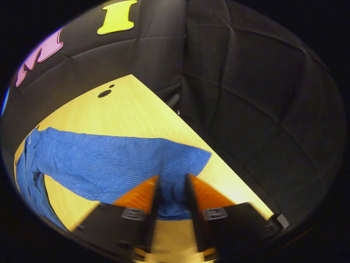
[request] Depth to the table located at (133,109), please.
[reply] about 23.7 cm
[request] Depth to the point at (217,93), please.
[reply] about 49.1 cm
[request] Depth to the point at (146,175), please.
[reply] about 13.4 cm
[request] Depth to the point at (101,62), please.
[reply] about 34.1 cm
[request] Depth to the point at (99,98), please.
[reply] about 31.7 cm
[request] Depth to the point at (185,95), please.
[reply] about 68.3 cm
